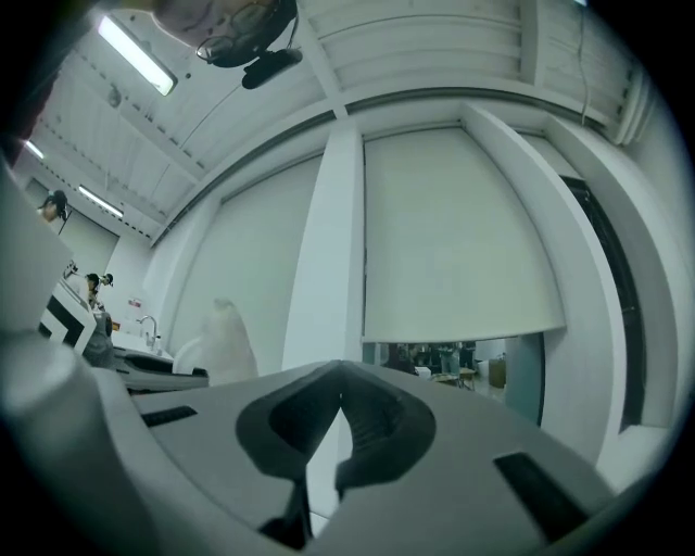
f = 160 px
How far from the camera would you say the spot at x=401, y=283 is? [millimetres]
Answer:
I'd say 578 mm.
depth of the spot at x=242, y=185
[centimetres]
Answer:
I'd estimate 151.0 cm.
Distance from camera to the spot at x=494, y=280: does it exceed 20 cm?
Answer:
yes
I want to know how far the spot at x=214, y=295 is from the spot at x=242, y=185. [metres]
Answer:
Just about 1.269 m.
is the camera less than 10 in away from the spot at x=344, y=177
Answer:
no
